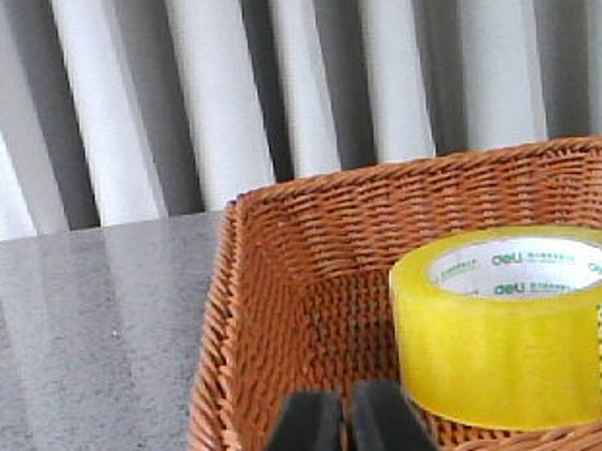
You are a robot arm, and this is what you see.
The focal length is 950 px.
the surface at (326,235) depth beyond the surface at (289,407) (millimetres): 447
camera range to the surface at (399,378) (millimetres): 418
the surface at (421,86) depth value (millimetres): 765
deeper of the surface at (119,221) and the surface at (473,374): surface at (119,221)
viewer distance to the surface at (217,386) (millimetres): 314
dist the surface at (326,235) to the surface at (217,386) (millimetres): 251
